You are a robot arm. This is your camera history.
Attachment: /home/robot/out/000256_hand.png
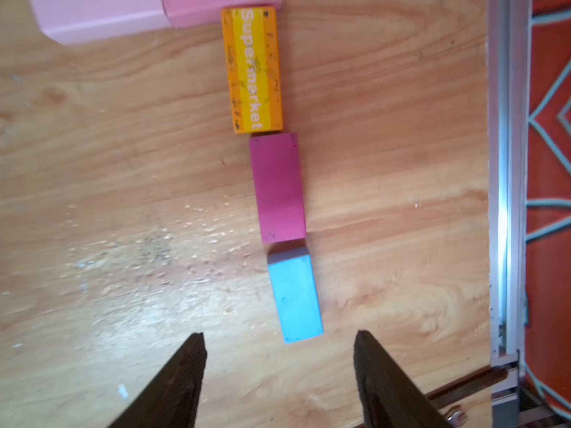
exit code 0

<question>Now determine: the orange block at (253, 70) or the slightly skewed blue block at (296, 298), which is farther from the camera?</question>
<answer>The slightly skewed blue block is farther.</answer>
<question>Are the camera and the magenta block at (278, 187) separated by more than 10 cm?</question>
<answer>yes</answer>
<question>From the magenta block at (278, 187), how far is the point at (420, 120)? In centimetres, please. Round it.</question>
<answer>They're about 11 cm apart.</answer>
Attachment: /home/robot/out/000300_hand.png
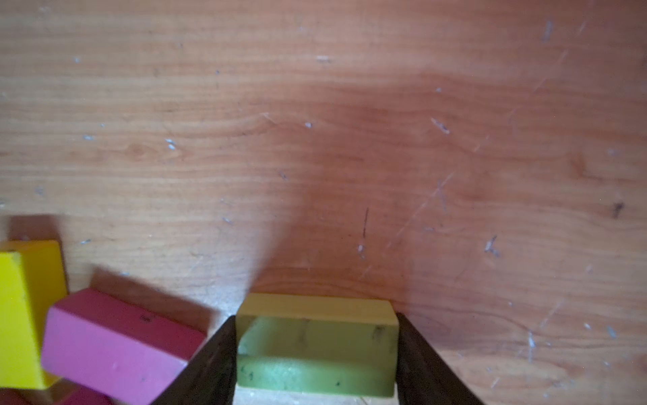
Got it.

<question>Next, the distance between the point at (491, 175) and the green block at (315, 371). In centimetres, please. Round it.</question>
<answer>~10 cm</answer>
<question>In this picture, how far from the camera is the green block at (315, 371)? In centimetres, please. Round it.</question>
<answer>Close to 8 cm.</answer>
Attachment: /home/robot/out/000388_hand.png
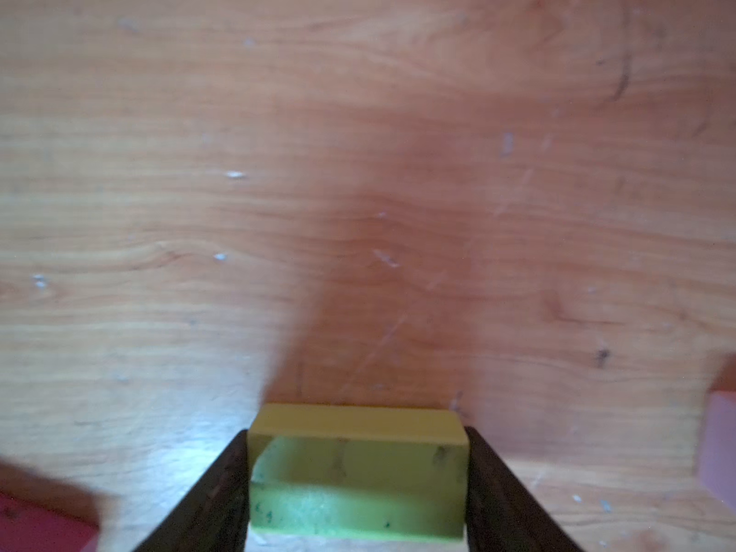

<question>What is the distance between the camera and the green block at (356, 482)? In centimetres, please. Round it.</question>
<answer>8 cm, roughly.</answer>
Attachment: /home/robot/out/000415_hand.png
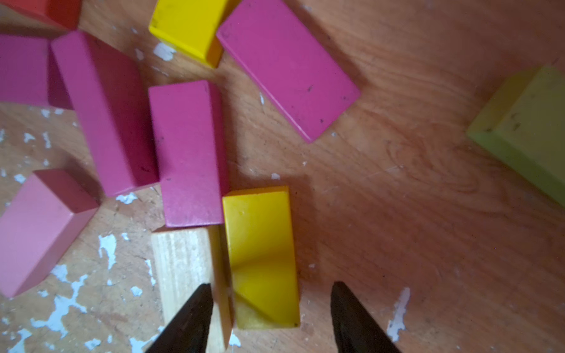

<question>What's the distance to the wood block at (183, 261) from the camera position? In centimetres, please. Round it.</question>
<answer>10 cm or so.</answer>
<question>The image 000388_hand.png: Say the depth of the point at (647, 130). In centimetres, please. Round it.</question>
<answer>It's about 9 cm away.</answer>
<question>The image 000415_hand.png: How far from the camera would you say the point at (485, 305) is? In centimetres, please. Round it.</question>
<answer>Somewhere near 11 cm.</answer>
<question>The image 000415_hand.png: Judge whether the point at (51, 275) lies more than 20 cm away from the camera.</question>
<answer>no</answer>
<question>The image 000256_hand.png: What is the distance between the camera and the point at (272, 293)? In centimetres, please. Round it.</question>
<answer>Estimated at 18 cm.</answer>
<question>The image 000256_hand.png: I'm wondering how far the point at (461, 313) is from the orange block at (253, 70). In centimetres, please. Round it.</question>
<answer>I get 23 cm.</answer>
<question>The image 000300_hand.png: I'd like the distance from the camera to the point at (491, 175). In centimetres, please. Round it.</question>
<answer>Maybe 9 cm.</answer>
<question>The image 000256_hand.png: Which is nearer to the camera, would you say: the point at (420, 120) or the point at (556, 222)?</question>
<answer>I'd say the point at (420, 120).</answer>
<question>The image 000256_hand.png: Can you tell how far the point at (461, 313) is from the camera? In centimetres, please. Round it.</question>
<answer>Depth: 20 cm.</answer>
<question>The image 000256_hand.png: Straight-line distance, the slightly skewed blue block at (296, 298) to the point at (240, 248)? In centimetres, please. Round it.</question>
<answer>It comes to 5 cm.</answer>
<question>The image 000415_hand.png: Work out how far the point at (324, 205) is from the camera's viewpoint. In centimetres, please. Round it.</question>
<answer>Around 11 cm.</answer>
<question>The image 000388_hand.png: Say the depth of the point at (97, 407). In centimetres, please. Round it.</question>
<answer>It's roughly 10 cm from the lens.</answer>
